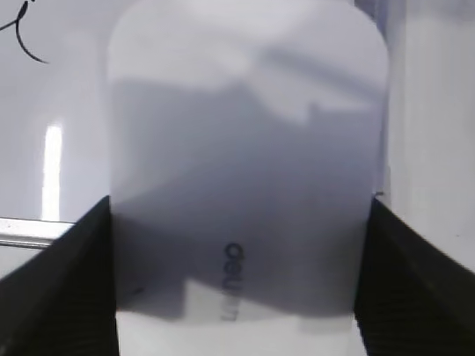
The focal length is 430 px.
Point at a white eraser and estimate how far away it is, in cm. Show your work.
Location: (244, 136)
Edge pixels: (112, 173), (376, 173)
Apparent size = 376 - 112 = 264 px
Actual size ≈ 6.2 cm
Distance = focal length * actual size / apparent size = 430 * 6.2 / 264 = 10.1 cm
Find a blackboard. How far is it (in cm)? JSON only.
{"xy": [41, 110], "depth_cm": 29.2}
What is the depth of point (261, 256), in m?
0.105
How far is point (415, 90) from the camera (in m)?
0.253
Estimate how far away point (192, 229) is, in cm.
10.4
